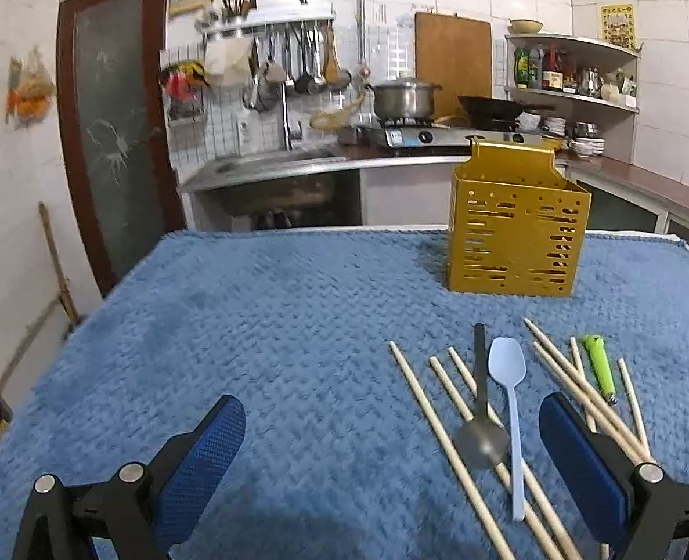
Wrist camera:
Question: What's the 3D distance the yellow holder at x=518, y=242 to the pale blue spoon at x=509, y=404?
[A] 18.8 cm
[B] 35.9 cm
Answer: A

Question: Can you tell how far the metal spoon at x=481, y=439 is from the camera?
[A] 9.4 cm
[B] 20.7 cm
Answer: B

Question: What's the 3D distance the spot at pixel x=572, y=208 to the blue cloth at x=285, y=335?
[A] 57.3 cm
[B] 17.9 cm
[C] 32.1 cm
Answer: C

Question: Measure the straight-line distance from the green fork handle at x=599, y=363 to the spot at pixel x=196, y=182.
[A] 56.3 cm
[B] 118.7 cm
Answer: B

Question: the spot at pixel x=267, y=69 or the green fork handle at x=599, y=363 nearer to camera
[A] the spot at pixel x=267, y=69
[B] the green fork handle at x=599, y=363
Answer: B

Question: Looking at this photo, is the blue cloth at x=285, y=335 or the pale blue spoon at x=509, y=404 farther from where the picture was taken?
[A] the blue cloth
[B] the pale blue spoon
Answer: A

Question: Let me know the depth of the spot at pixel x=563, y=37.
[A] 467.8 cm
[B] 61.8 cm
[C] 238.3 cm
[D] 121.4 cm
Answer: D

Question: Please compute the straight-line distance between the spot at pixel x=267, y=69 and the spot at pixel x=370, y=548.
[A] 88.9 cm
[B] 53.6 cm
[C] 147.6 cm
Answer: C

